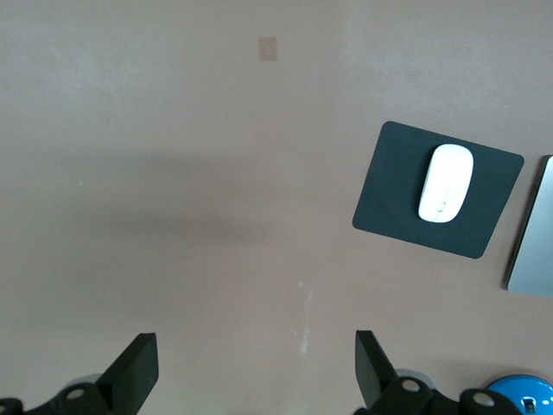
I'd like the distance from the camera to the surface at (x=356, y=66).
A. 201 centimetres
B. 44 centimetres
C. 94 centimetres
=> B
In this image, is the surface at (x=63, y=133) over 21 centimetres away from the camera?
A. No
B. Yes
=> B
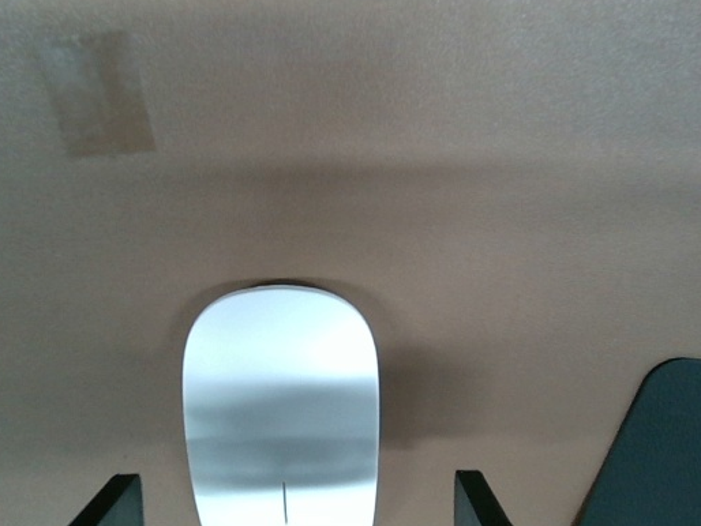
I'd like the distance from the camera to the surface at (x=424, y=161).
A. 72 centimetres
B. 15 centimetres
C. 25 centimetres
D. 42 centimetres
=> B
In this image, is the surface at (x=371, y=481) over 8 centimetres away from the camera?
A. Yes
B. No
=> A
